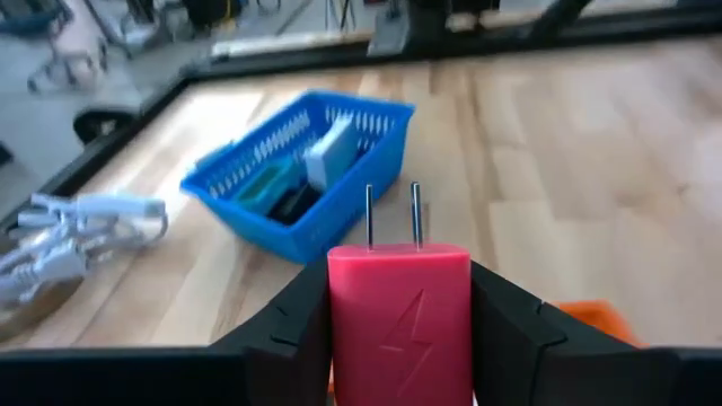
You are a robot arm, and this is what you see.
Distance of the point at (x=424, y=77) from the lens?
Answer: 17.9 in, roughly.
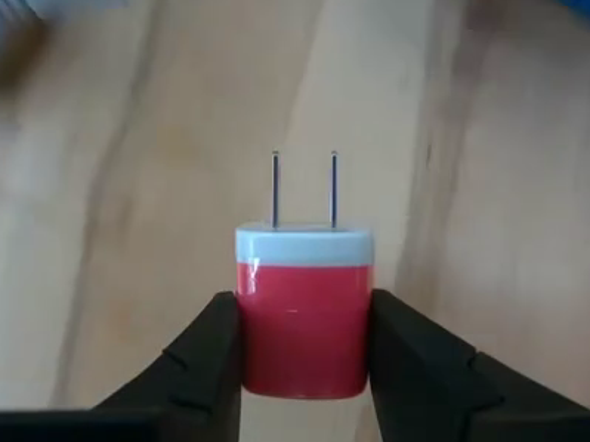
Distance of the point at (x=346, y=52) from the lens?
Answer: 5.9 in, roughly.
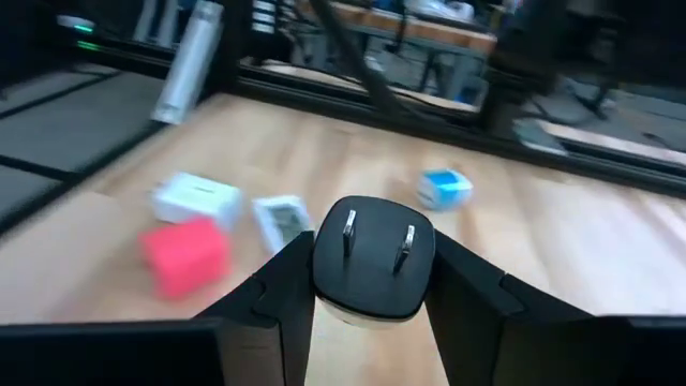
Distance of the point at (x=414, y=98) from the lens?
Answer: 21.5 in, roughly.
